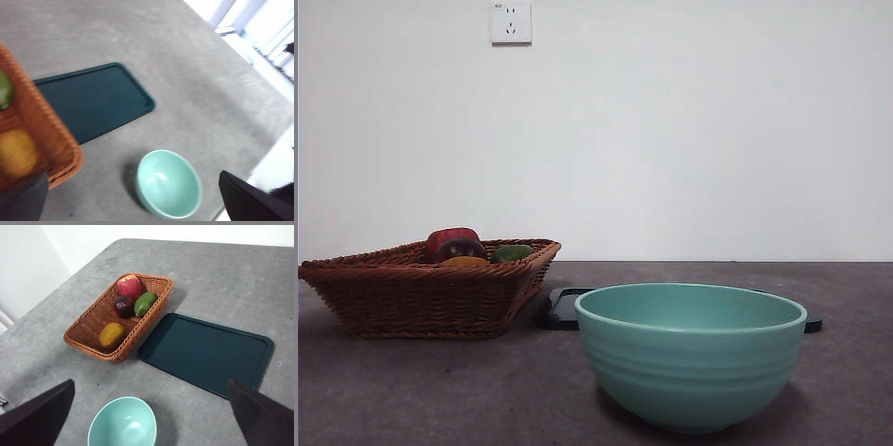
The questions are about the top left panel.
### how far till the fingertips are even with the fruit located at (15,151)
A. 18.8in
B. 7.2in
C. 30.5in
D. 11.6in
B

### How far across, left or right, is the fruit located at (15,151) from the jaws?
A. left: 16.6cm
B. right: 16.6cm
A

